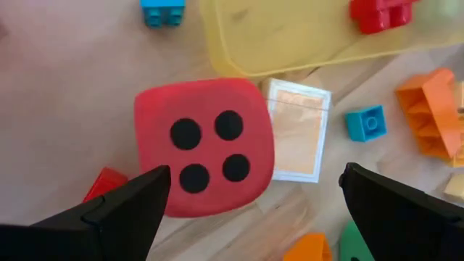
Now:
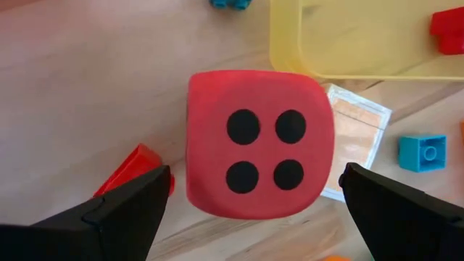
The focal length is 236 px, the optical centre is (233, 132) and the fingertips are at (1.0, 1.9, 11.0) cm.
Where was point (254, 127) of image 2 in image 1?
[195, 132]
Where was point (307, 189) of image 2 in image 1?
[257, 177]
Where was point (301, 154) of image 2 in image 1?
[244, 147]
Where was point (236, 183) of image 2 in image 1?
[190, 185]
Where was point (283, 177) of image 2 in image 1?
[232, 170]
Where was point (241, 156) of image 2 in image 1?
[189, 160]
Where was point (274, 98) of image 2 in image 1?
[209, 103]
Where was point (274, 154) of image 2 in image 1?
[219, 152]
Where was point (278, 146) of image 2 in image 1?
[221, 145]
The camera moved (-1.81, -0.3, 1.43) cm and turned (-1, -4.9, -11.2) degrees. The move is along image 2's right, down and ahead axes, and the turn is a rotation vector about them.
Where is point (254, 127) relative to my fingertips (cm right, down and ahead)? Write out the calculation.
Same point in image 1: (195, 132)
Lens distortion: small
Corrected for the turn = (195, 132) rotated by (1, 4.9, 11.2) degrees = (216, 123)
Parallax in x = 216 - 254 = -38 px
Pixels from centre = 216 - 233 = -17 px
Depth = (focal length * move right - pixels from centre * move ahead) / parallax = (236 * (-1.81) - (-17) * 1.43) / (-38) = (-427.16 - (-24.31)) / (-38) = -402.85 / (-38) = 10.6 cm
Right of the camera = (x - centre x) * depth / focal length = (254 - 233) * 10.6 / 236 = 0.9 cm
Down from the camera = (y - centre y) * depth / focal length = (127 - 132) * 10.6 / 236 = -0.2 cm
From the fingertips = (right, down, depth) - fingertips = (0.9, -0.2, 10.6) - (1.0, 1.9, 11.0) = (-0.1, -2.1, -0.4) cm
Between the fingers? no
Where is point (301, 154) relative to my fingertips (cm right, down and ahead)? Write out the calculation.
Same point in image 1: (244, 147)
Lens distortion: small
Corrected for the turn = (244, 147) rotated by (1, 4.9, 11.2) degrees = (261, 147)
Parallax in x = 261 - 301 = -40 px
Pixels from centre = 261 - 233 = 28 px
Depth = (focal length * move right - pixels from centre * move ahead) / parallax = (236 * (-1.81) - 28 * 1.43) / (-40) = (-427.16 - 40.04) / (-40) = -467.2 / (-40) = 11.7 cm
Right of the camera = (x - centre x) * depth / focal length = (301 - 233) * 11.7 / 236 = 3.4 cm
Down from the camera = (y - centre y) * depth / focal length = (154 - 132) * 11.7 / 236 = 1.1 cm
From the fingertips = (right, down, depth) - fingertips = (3.4, 1.1, 11.7) - (1.0, 1.9, 11.0) = (2.4, -0.8, 0.7) cm
Between the fingers? maybe
